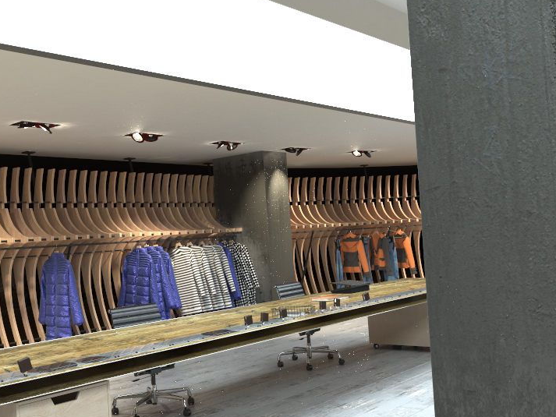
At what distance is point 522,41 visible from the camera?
0.95 meters

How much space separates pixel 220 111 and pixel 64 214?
331 centimetres

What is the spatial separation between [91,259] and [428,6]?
30.8 ft

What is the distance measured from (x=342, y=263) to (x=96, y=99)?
8.09 m

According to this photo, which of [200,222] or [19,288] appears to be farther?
[200,222]

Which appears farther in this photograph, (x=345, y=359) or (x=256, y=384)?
(x=345, y=359)

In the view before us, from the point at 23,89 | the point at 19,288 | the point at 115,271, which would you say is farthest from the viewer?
the point at 115,271

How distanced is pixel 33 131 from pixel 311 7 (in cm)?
519

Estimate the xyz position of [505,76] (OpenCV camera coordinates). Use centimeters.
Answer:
(31, -18, 96)

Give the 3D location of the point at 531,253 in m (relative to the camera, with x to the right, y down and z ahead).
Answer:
(0.34, 0.06, 0.94)

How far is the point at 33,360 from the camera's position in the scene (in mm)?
3786

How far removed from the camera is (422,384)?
19.8ft

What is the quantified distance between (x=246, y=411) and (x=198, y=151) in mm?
6011

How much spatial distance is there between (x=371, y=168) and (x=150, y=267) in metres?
8.78

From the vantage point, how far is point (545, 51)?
928 mm

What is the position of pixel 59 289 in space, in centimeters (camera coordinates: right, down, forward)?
(-276, 102, 857)

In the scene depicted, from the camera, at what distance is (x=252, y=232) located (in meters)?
11.4

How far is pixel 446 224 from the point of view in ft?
3.32

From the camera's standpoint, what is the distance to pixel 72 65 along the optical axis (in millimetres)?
5265

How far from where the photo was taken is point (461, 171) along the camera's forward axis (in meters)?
1.00

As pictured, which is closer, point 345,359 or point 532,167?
point 532,167

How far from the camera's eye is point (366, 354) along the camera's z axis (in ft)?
25.2

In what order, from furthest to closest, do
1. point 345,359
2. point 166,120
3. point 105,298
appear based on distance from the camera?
point 105,298, point 166,120, point 345,359
